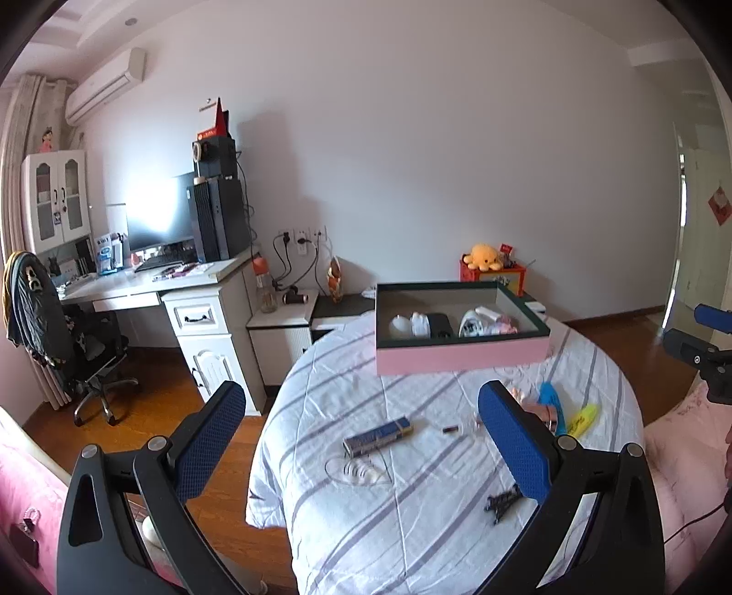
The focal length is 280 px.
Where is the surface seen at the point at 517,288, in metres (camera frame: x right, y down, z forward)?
(0.859, -0.071, 1.358)

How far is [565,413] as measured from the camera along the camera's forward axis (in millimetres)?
274

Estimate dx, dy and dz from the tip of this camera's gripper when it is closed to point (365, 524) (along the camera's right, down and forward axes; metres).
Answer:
(0.006, 0.166, 0.064)

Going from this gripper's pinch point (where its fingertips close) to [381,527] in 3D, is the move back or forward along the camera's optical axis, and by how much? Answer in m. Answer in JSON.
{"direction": "forward", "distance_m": 0.060}

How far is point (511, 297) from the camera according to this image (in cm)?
51.6

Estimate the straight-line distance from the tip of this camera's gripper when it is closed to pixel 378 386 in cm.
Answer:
26.8

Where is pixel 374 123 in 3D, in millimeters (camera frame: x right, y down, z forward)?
(76, -921, 1252)

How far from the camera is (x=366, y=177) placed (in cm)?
135.9

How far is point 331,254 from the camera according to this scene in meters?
1.50

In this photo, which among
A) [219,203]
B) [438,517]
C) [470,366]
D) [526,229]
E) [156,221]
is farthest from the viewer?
[526,229]

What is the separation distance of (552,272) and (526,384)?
1629 millimetres

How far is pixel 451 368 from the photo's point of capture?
39.8 centimetres

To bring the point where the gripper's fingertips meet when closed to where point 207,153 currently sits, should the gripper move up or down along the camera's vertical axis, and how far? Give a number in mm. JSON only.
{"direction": "up", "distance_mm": 707}

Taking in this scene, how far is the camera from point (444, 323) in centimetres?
50.5

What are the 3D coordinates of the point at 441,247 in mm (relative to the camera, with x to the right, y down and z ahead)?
(457, -298, 1499)

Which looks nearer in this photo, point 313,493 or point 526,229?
point 313,493

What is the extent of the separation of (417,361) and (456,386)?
0.07m

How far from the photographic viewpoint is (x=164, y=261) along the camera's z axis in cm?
127.6

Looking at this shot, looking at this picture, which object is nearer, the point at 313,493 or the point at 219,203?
the point at 313,493

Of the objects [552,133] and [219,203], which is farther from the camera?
[552,133]

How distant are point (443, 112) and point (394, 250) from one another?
0.83m

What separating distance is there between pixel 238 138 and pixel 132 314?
149.6 centimetres

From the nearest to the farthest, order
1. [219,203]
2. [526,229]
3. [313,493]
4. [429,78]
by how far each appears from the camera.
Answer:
[313,493] → [219,203] → [429,78] → [526,229]

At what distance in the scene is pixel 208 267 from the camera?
1054 mm

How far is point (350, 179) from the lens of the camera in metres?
1.36

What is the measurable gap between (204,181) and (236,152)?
36.9cm

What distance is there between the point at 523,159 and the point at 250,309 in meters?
1.72
